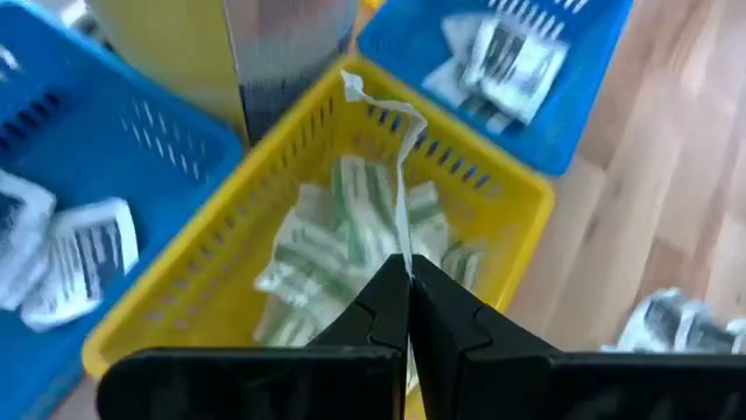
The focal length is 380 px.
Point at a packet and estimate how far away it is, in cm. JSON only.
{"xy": [91, 229], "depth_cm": 17.0}
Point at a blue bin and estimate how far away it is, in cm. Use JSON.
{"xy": [417, 54], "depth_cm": 24.1}
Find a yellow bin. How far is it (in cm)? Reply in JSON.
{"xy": [192, 305], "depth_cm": 15.7}
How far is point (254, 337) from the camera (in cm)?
16.3
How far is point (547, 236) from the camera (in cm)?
22.5
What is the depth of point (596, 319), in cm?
21.4
